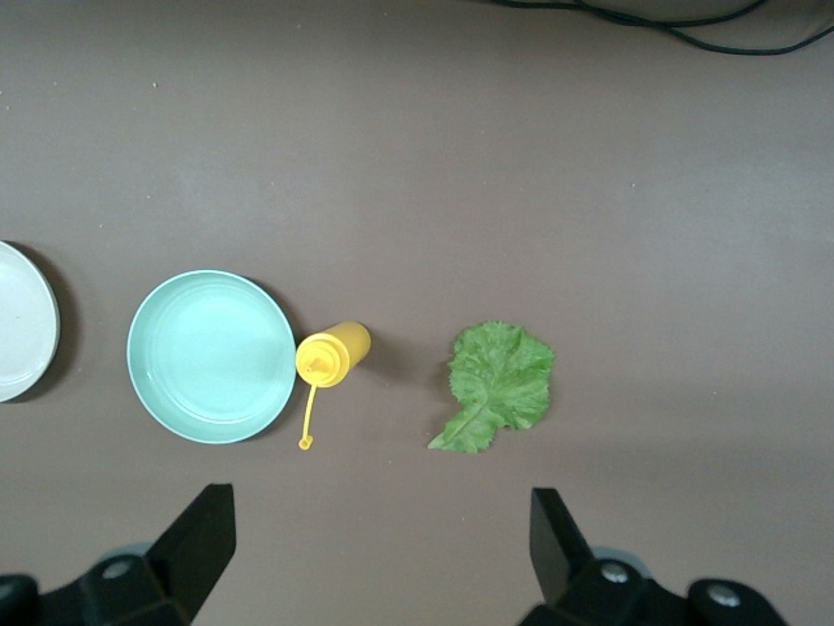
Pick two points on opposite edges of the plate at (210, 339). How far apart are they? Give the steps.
Physical size ≈ 19.7 cm
Edge pixels: (211, 270), (211, 442)
Size in the image = 442 - 270 = 172 px
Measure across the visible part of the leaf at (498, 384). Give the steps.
Physical size ≈ 14.2 cm
Edge pixels: (482, 449), (514, 326)
Size in the image = sqrt((514 - 482)^2 + (449 - 326)^2) = 127 px
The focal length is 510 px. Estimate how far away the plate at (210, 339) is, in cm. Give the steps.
Depth = focal length * physical size / size in the image = 510 * 19.7 / 172 = 58.4 cm
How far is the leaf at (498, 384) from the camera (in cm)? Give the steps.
Depth = focal length * physical size / size in the image = 510 * 14.2 / 127 = 57.0 cm
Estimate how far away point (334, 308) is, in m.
0.575
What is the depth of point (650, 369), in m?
0.554
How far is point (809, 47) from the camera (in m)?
0.514
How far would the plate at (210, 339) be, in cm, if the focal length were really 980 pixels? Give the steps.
Depth = focal length * physical size / size in the image = 980 * 19.7 / 172 = 112.2 cm
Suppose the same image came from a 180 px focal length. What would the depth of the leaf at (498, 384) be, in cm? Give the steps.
Depth = focal length * physical size / size in the image = 180 * 14.2 / 127 = 20.1 cm
